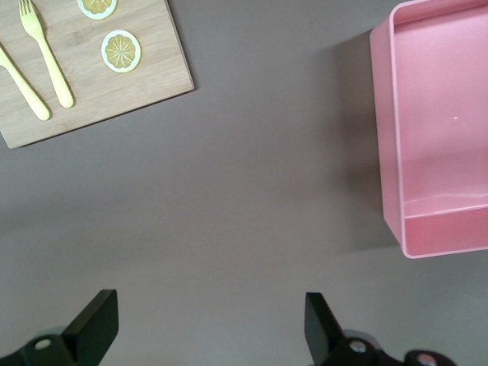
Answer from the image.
The Euclidean distance from the gripper fingertips to the wooden board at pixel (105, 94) is 42.6 centimetres.
